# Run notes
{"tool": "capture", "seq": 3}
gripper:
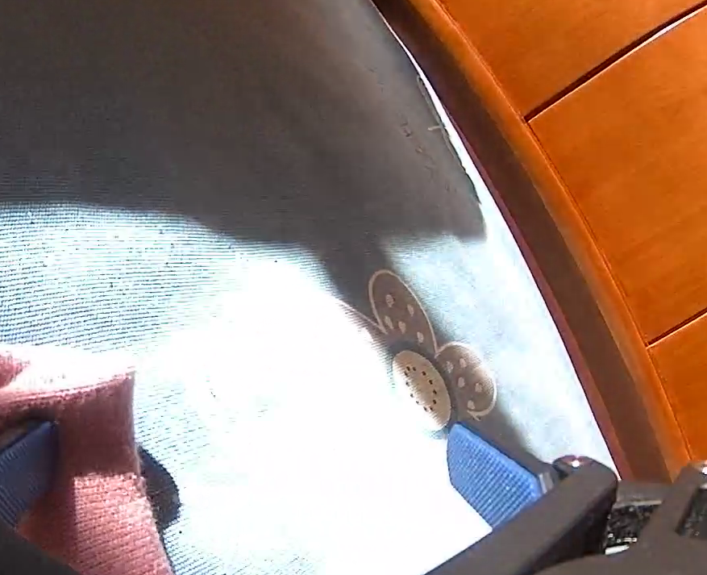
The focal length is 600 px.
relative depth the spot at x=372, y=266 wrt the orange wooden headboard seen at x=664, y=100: -19.9 centimeters
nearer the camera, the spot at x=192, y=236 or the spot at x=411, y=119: The spot at x=192, y=236
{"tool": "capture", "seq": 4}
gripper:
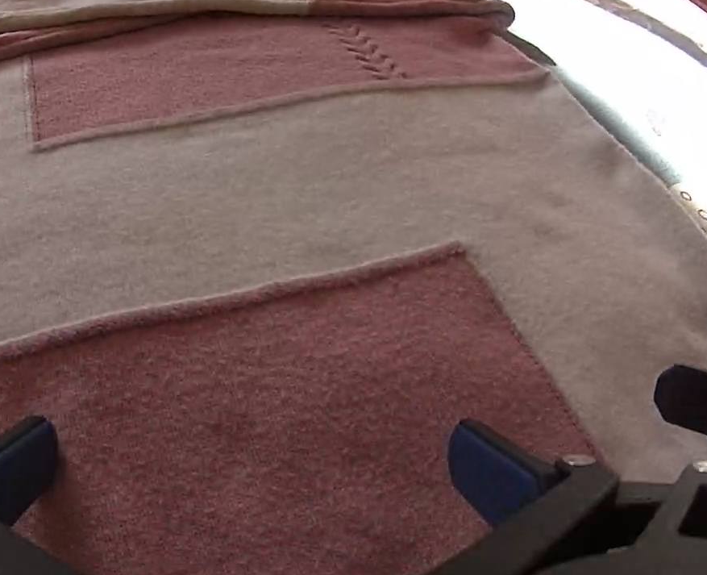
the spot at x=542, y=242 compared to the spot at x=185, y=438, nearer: The spot at x=185, y=438
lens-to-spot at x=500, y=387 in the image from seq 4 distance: 18.2 centimeters
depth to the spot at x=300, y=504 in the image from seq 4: 14.4 centimeters
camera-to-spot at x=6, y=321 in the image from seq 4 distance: 15.6 centimeters
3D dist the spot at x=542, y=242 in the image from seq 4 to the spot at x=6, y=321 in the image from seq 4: 19.6 centimeters
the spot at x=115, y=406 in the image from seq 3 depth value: 14.0 centimeters
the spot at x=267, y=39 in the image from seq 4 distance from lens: 29.5 centimeters
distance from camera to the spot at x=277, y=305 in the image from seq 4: 18.3 centimeters
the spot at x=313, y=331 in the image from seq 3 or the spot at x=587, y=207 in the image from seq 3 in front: The spot at x=313, y=331 in the image from seq 3
